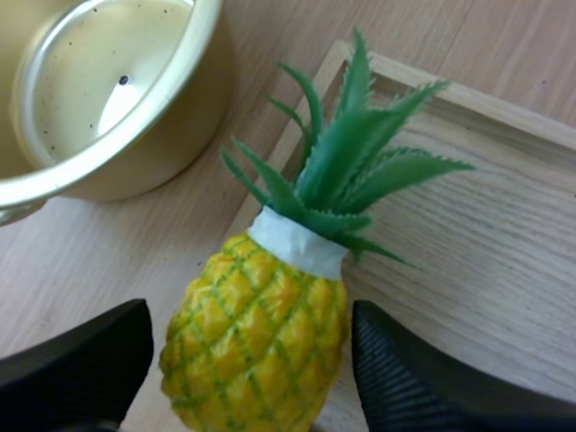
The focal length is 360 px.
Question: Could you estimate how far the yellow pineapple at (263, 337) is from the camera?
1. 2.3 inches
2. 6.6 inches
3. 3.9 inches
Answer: 3

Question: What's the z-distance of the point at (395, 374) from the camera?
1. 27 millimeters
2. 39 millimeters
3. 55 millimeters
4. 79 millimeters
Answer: 4

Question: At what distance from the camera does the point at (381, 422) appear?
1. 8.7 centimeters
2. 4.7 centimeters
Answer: 1

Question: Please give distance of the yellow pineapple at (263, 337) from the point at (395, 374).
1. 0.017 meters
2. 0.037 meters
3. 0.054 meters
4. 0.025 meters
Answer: 2

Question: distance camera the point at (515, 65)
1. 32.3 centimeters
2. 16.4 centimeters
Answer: 2

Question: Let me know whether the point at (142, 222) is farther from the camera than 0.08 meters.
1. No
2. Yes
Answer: 2

